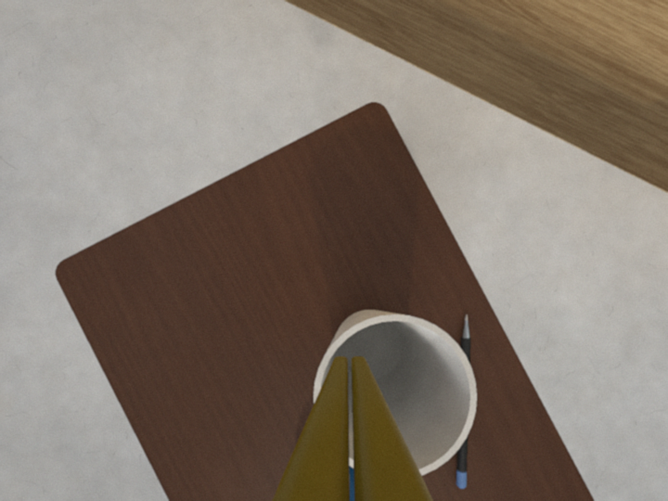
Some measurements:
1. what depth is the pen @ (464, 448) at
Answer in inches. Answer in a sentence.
In this image, the depth of the pen @ (464, 448) is roughly 10.9 in.
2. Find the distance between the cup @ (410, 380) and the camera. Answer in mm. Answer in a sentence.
Looking through the camera, the cup @ (410, 380) is about 248 mm away.
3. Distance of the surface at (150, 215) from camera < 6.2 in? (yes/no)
no
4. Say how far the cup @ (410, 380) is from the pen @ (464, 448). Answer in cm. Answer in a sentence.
The 3D distance between the cup @ (410, 380) and the pen @ (464, 448) comes to 7.8 cm.
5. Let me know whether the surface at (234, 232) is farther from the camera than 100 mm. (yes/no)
yes
